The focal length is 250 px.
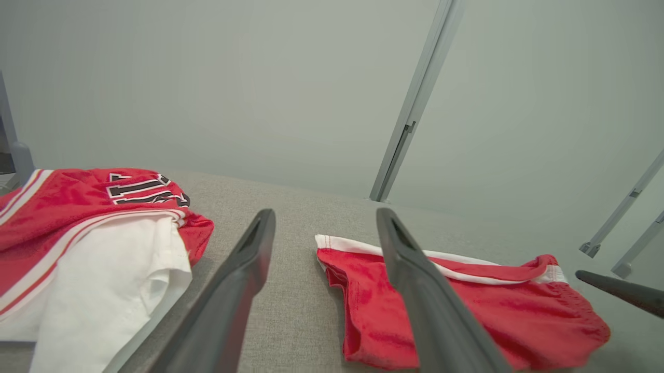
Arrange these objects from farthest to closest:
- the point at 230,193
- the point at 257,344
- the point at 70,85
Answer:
the point at 70,85
the point at 230,193
the point at 257,344

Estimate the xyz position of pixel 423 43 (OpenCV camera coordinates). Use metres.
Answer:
(0.237, -0.400, 0.645)

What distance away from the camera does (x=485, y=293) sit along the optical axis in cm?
28.2

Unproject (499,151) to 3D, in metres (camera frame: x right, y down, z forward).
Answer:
(0.549, -0.151, 0.815)

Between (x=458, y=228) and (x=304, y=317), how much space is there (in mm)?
388

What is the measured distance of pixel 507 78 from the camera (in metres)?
0.713

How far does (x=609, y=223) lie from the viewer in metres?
0.990

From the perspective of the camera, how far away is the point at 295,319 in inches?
8.80

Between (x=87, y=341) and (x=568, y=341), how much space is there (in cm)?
38.8

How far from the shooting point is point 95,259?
163 mm

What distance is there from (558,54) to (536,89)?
107mm

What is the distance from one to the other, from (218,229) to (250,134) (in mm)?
443

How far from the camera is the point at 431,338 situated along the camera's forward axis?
2.39 inches

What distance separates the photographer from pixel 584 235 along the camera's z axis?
1018 mm

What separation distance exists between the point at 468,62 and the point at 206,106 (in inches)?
27.87

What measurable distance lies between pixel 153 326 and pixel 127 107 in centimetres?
65.7

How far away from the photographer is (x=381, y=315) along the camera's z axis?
217 millimetres

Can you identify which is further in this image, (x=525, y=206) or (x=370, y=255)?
(x=525, y=206)

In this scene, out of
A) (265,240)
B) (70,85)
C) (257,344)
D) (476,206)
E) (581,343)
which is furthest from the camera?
(476,206)

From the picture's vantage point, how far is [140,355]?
17.0 centimetres

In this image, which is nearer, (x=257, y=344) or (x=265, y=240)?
(x=265, y=240)

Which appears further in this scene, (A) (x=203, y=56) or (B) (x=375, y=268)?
(A) (x=203, y=56)

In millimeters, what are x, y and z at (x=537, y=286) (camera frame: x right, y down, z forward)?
(242, 105, 288)
